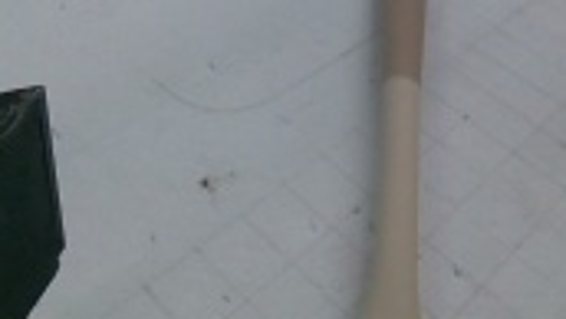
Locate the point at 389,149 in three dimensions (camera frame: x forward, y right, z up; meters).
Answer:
(0.249, 0.038, 0.004)

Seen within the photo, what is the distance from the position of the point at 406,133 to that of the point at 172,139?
0.275ft

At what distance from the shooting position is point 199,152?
259 millimetres

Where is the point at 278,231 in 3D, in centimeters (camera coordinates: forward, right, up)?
(24.1, -0.1, -2.3)

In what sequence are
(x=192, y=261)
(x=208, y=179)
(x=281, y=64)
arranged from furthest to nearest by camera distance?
(x=281, y=64)
(x=208, y=179)
(x=192, y=261)

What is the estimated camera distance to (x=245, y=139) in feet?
0.869

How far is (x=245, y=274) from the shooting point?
0.230 meters

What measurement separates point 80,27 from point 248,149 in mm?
93

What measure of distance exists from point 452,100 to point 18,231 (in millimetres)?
237

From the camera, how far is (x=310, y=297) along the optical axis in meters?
0.227

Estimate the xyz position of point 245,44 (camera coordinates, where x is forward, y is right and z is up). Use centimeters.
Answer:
(29.8, -1.6, 4.9)

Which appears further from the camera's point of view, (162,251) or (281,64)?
(281,64)

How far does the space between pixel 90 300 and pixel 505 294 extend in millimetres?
129

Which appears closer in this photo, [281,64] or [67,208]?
[67,208]

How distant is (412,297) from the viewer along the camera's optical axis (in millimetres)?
222

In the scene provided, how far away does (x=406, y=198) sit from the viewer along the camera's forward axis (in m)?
0.239

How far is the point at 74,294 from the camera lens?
0.724 feet

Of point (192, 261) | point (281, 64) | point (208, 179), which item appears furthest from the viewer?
point (281, 64)

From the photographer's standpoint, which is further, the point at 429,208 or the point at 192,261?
the point at 429,208

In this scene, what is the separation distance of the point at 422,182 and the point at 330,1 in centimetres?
10.6

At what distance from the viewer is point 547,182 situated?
0.869 feet

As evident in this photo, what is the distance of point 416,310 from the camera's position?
219mm

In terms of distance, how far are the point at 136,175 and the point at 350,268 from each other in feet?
0.260
